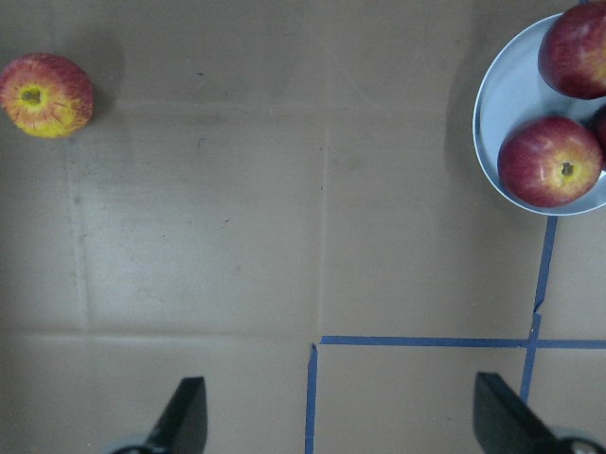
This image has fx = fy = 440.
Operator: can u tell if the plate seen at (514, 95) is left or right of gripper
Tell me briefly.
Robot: Right, judging by the image.
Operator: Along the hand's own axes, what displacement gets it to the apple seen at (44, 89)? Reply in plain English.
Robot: 22.3 cm to the left, 14.9 cm up and 20.7 cm forward, relative to the hand.
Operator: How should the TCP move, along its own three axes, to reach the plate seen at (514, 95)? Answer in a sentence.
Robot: It's 18.1 cm to the right, 15.5 cm up and 26.7 cm forward in the gripper's frame.
